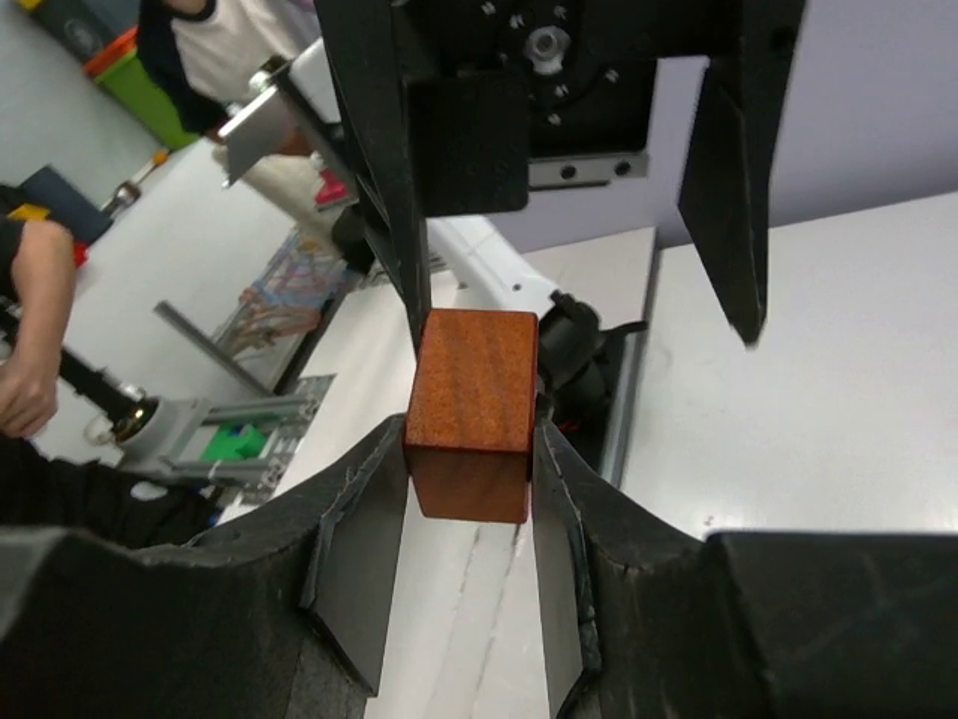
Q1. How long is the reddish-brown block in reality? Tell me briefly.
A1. Probably 5.6 centimetres.

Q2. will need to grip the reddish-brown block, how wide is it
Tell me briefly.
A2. Just about 2.9 centimetres.

